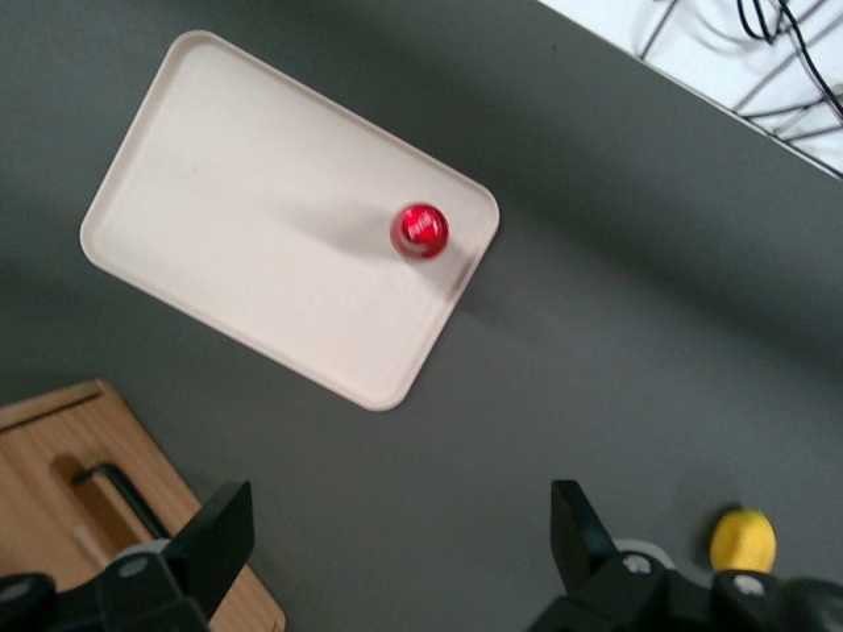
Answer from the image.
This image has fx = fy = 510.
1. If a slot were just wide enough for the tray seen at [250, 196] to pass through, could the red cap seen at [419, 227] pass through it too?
yes
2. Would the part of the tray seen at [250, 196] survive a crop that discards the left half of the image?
no
